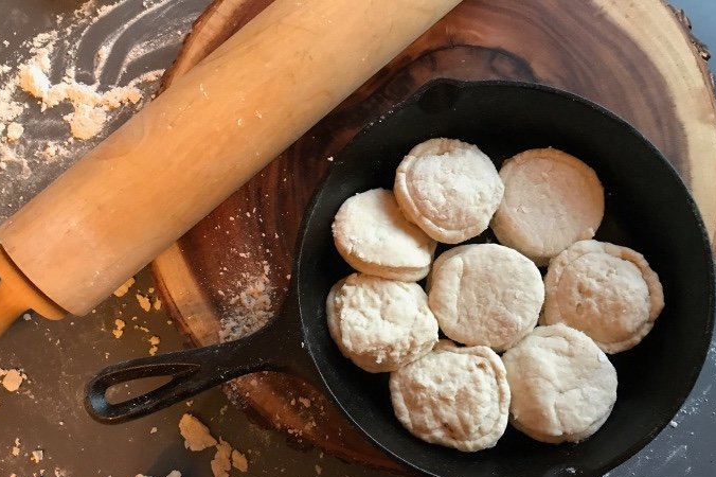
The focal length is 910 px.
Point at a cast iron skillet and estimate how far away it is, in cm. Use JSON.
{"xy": [367, 398], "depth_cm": 58.0}
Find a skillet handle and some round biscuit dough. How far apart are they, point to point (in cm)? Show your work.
Skillet handle: at (181, 374), depth ≈ 54.8 cm
Round biscuit dough: at (603, 294), depth ≈ 57.7 cm
Gap across the image ≈ 26.8 cm
Depth gap = 57.7 − 54.8 = 2.9 cm
Total distance = √(gap across the image² + depth gap²) = √(26.8² + 2.9²) = 27.0 cm
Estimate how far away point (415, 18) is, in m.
0.583
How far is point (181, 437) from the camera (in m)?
0.693
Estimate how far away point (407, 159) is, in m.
0.584
